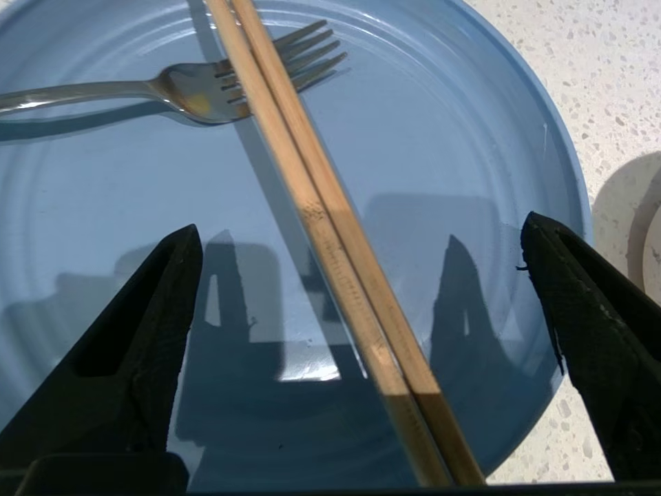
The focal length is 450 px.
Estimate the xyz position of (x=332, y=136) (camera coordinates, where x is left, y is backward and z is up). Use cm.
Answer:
(-0.1, -18.0, 4.4)

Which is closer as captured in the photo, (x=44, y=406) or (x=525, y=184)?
(x=44, y=406)

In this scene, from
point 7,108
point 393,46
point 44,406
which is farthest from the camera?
point 393,46

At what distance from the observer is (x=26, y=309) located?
0.454 feet

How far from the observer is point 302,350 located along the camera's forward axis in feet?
0.496

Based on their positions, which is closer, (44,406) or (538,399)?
(44,406)

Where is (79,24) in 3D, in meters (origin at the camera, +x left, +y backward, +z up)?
(0.094, -0.168, 0.084)

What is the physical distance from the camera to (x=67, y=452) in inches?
2.41

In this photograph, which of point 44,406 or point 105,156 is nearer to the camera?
point 44,406

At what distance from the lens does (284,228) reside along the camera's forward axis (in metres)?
0.166

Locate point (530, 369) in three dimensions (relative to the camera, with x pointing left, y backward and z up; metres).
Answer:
(-0.068, -0.150, -0.042)

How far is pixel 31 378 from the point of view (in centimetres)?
13.1

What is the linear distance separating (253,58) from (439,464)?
0.132 meters

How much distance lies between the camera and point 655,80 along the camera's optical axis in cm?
21.9

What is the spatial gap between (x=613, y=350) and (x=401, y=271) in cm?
8.5

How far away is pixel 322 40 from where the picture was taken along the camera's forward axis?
0.189 metres

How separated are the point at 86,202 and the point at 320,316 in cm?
9.2

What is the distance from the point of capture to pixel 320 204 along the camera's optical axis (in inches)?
5.21

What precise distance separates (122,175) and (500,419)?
15.7 cm

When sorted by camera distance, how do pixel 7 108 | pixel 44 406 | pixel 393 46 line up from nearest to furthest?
pixel 44 406 < pixel 7 108 < pixel 393 46

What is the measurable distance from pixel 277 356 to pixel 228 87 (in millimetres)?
105

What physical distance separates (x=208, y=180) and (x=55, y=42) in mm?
74

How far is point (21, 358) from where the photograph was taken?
0.130m
